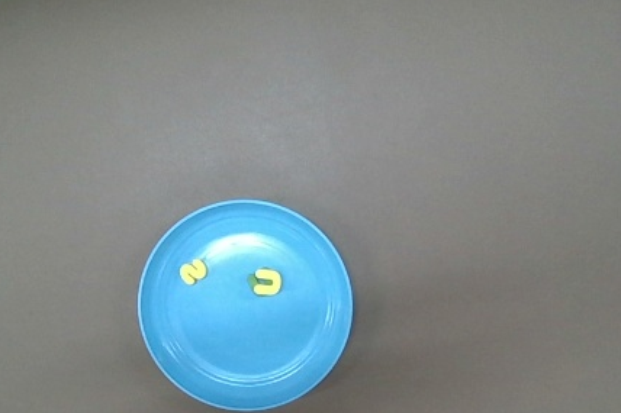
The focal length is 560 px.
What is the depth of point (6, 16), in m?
0.510
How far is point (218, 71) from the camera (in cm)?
51.8
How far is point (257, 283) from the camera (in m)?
0.532
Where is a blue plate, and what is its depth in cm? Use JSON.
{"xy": [245, 299], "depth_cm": 53.6}
